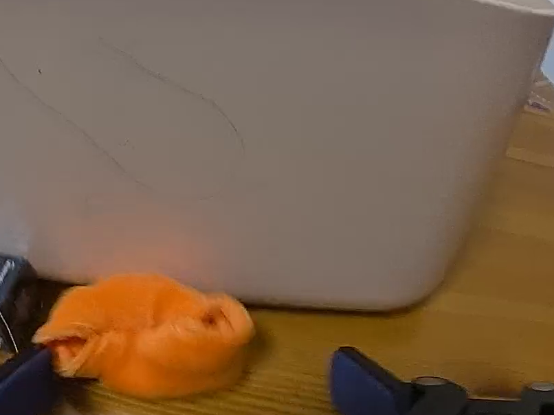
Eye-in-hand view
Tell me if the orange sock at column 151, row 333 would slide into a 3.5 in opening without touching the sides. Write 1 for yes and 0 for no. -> 1
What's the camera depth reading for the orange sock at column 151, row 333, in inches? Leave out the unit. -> 6
